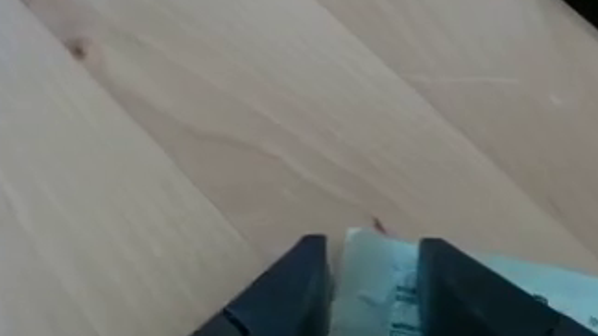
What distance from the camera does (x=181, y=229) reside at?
0.089 m

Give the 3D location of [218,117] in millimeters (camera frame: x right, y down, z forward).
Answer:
(-12, -8, 94)

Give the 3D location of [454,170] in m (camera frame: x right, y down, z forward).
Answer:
(0.025, 0.000, 0.094)

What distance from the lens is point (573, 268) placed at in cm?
9.0

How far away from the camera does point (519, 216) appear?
92 millimetres

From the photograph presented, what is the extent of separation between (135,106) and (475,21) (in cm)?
5.9

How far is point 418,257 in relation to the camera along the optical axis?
8.9 cm

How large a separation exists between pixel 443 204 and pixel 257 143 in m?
0.030

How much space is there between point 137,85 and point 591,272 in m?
0.076

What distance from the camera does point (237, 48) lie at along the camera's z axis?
0.098 metres

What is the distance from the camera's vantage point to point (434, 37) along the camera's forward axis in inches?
3.98

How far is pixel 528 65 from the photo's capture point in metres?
0.100

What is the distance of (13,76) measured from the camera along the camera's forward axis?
9.6 centimetres

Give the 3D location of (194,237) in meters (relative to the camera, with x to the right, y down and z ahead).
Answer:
(-0.015, 0.010, 0.089)

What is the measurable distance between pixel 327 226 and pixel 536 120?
3.9cm

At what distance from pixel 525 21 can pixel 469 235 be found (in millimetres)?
41

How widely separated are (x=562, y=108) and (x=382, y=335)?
0.048m

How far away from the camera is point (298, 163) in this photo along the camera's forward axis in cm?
9.3
